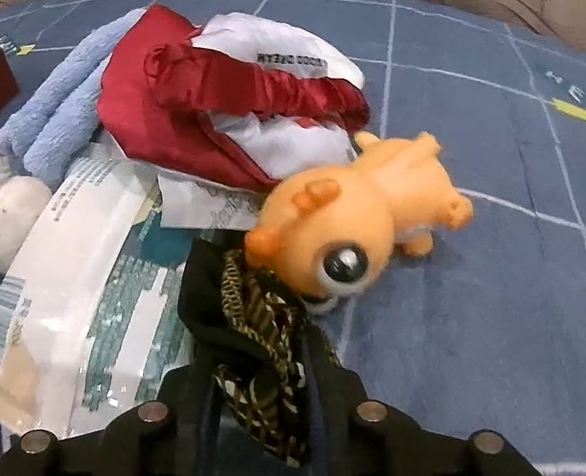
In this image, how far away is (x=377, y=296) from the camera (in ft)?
0.49

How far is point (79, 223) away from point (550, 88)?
1.114ft

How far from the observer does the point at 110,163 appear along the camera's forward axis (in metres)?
0.15

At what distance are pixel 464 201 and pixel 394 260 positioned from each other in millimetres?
42

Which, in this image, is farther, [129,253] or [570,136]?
[570,136]

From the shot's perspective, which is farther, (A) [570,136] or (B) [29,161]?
(A) [570,136]

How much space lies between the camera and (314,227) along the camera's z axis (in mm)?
112

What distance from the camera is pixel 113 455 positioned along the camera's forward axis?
0.06 metres

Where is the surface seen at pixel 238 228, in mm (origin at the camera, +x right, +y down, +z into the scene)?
(-20, -3, 141)

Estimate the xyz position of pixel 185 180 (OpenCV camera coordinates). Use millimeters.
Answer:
(-37, -20, 131)

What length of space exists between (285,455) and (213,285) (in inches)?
2.07

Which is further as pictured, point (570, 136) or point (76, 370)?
point (570, 136)

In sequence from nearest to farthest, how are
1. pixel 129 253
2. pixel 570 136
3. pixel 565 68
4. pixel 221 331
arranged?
pixel 221 331
pixel 129 253
pixel 570 136
pixel 565 68

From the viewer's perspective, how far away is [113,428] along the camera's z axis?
0.221ft

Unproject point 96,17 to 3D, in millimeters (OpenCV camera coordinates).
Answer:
(-209, -241, 337)

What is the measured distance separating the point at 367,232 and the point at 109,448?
0.09 meters

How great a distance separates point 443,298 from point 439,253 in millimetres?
22

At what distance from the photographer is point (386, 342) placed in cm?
13.9

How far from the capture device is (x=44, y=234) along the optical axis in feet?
0.40

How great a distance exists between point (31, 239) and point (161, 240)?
5.0 centimetres

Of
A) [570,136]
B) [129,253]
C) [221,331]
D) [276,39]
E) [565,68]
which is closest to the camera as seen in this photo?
[221,331]

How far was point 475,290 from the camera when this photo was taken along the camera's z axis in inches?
5.99

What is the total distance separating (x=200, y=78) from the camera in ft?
0.37
